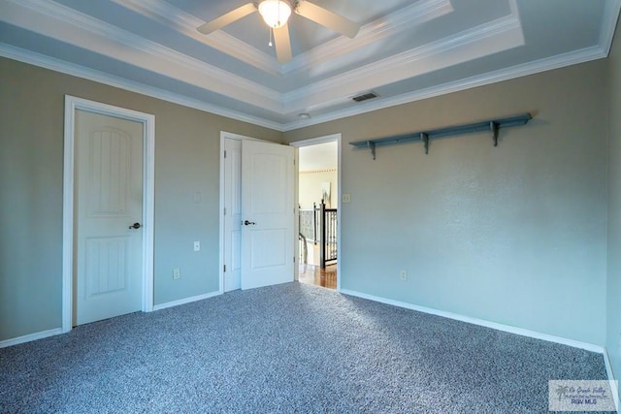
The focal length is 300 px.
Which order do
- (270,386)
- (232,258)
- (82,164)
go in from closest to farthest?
(270,386), (82,164), (232,258)

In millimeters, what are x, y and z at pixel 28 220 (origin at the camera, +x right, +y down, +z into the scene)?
(-2312, 111, 2475)

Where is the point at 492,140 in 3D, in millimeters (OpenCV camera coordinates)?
(1690, -622, 2803)

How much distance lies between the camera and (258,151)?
418 centimetres

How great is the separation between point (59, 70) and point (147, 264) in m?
1.93

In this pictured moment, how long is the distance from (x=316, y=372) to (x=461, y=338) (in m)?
1.34

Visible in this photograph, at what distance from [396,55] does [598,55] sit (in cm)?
155

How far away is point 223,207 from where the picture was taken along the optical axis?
12.8 ft

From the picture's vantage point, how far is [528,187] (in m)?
2.64

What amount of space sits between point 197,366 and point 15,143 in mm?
2277

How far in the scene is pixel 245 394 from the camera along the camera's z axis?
1.80 m

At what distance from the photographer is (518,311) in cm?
267

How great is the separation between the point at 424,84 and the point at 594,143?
1.48 m

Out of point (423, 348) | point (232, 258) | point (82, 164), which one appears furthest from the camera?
point (232, 258)

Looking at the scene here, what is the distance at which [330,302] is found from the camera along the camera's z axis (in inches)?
138

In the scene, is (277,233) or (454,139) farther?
(277,233)

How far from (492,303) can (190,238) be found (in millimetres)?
3239

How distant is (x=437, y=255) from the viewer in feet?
10.3

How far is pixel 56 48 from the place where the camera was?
7.88 ft

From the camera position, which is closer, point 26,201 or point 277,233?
point 26,201

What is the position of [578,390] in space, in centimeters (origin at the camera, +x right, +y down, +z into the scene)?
(166, 113, 186)

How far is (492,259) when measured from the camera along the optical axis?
9.23ft
